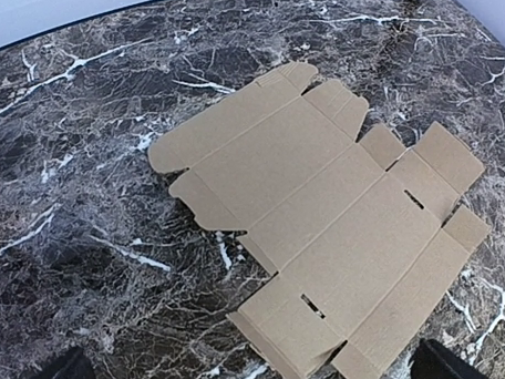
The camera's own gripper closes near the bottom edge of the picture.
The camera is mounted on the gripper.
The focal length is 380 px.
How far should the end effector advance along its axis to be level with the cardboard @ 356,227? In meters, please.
0.261
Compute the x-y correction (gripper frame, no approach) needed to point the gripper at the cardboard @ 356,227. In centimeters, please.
right 11.0 and down 12.3
